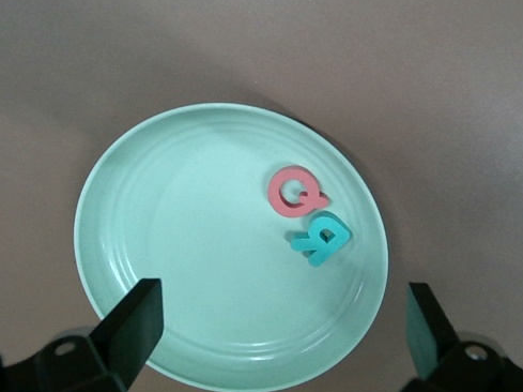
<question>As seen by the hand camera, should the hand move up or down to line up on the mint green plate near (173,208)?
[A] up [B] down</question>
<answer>[A]</answer>
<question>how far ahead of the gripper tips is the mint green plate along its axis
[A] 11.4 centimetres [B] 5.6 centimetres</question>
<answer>[A]</answer>
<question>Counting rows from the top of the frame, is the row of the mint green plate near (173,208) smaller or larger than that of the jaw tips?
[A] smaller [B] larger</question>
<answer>[A]</answer>
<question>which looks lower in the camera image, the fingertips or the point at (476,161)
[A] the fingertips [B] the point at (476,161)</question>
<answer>[A]</answer>
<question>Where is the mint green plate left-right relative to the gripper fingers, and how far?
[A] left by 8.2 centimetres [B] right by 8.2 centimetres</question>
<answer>[A]</answer>
